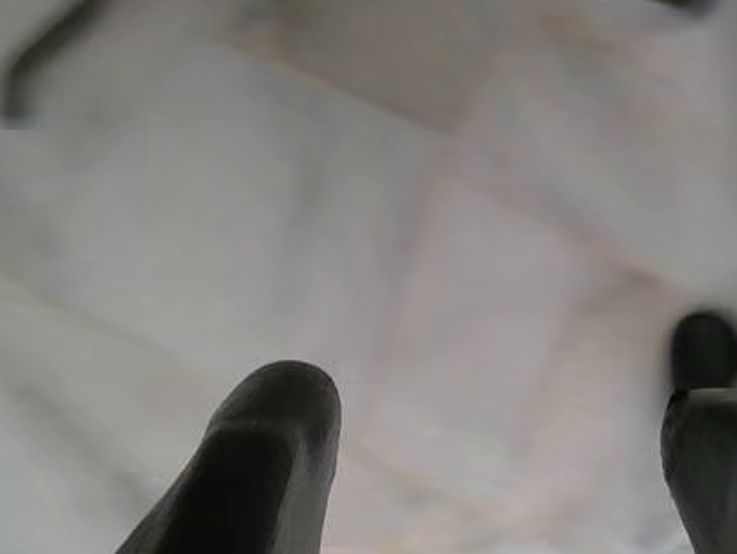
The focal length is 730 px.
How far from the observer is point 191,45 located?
31.73 inches

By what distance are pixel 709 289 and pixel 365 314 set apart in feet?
1.008

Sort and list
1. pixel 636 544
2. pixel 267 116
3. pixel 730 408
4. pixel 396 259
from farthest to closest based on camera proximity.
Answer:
pixel 267 116 → pixel 396 259 → pixel 636 544 → pixel 730 408

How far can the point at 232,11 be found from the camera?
796 mm

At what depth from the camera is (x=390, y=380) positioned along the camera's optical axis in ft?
2.202

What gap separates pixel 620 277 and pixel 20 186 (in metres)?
0.648

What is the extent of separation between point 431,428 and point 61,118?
528 mm

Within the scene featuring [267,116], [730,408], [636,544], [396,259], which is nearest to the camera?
[730,408]

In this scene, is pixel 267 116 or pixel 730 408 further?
pixel 267 116

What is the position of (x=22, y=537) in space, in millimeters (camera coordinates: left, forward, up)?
(391, 841, -296)

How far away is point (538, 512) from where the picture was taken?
62.5cm

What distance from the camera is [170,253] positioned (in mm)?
799

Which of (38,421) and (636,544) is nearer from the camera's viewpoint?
(636,544)

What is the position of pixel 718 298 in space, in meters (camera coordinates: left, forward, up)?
(-0.292, 0.581, -0.017)

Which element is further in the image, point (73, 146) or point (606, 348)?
point (73, 146)

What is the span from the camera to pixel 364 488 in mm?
681

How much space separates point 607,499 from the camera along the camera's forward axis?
0.605m

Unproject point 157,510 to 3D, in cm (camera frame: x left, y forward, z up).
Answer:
(1.9, 6.7, -2.1)

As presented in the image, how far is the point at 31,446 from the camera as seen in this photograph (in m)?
0.836

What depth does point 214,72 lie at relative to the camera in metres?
0.798

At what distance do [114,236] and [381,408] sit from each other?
358mm

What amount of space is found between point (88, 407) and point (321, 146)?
383 millimetres

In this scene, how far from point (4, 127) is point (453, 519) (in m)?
0.644
